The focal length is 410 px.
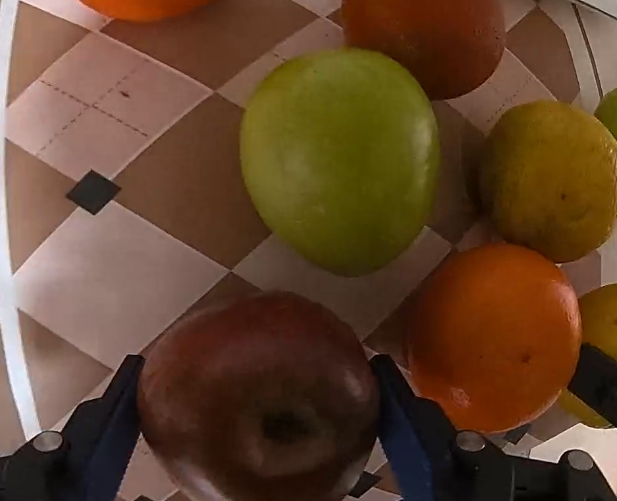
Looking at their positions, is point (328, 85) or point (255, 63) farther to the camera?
point (255, 63)

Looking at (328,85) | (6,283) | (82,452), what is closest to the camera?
(82,452)

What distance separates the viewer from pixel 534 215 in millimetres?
114

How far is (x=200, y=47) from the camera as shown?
0.127m

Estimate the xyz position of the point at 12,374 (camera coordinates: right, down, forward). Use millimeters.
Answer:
(-107, 46, 114)

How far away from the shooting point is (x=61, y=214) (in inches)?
4.64

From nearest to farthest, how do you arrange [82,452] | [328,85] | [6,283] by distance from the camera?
[82,452] < [328,85] < [6,283]

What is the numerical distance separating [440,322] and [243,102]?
0.314 feet

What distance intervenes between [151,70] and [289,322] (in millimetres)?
99

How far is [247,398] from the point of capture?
0.260 feet

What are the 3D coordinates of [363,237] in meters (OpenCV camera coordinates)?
(0.014, -0.003, 0.101)

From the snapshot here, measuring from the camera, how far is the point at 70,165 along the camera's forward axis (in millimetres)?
118

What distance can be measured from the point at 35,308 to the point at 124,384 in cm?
5.7

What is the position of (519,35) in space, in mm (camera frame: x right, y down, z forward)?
(107, -104, 159)

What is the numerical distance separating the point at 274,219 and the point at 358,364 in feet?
0.140

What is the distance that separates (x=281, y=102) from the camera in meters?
0.092

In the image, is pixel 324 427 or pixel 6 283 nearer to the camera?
pixel 324 427

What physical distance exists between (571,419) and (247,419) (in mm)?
196

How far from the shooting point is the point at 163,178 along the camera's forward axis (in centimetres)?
12.6

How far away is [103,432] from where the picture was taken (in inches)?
2.85

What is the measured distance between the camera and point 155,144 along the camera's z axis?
4.90 inches

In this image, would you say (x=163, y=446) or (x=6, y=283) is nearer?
(x=163, y=446)

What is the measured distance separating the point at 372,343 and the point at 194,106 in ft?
0.345
